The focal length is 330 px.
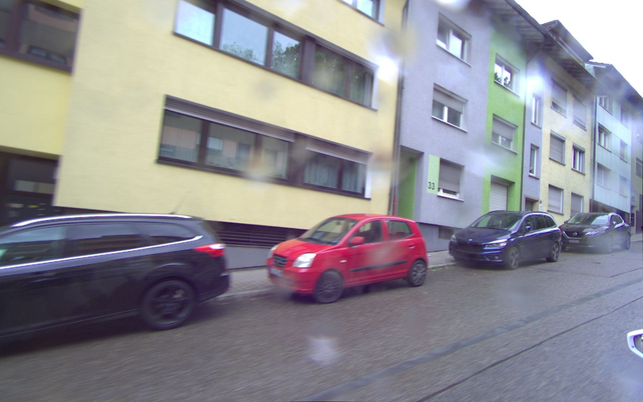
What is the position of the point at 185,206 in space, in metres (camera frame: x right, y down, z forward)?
(-3.07, 0.06, 7.31)

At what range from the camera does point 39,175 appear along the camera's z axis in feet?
23.0

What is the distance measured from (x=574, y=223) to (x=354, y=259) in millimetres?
12585

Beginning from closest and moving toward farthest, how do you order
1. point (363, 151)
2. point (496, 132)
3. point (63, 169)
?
1. point (63, 169)
2. point (363, 151)
3. point (496, 132)

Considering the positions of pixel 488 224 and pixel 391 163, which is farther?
pixel 391 163

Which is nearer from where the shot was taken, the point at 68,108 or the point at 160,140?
the point at 68,108

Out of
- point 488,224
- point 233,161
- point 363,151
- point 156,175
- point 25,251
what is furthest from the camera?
point 363,151

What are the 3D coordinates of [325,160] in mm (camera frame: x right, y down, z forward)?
(38, -1256, 10177)

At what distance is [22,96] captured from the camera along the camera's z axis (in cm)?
605

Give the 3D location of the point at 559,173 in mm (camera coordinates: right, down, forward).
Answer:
(13529, -1630, 18907)

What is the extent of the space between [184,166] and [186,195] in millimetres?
622

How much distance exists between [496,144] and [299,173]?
10.4 meters

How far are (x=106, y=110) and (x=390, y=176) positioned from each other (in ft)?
25.6

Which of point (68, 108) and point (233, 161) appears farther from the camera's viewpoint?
point (233, 161)

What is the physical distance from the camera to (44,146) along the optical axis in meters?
6.23

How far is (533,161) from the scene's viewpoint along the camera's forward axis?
56.8 feet

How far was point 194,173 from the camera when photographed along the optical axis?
291 inches

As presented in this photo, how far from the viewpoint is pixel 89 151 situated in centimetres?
633

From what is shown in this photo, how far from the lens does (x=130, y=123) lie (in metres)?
6.71

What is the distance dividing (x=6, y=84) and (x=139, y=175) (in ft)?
8.43

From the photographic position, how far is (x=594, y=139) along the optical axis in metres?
22.5

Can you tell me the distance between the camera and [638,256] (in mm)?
11127

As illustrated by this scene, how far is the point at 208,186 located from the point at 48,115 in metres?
3.16
